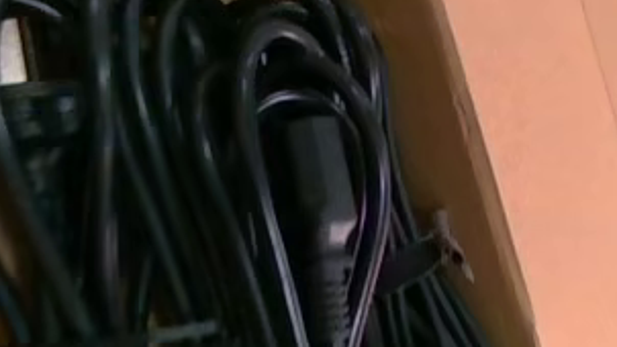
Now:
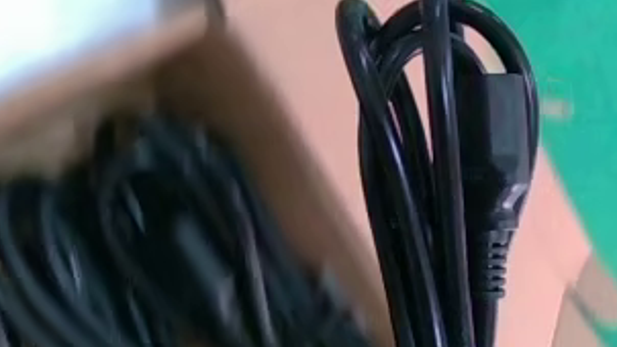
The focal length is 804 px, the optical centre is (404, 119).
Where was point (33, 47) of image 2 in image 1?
out of view
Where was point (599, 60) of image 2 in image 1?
out of view
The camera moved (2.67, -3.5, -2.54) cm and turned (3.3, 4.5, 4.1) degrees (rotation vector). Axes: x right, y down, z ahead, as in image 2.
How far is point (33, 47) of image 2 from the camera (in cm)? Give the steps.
Same point in image 1: out of view, so can't triangulate
Estimated depth ~ 29.4 cm
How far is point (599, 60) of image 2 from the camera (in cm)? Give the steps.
Same point in image 1: out of view, so can't triangulate
Estimated depth ~ 58.7 cm
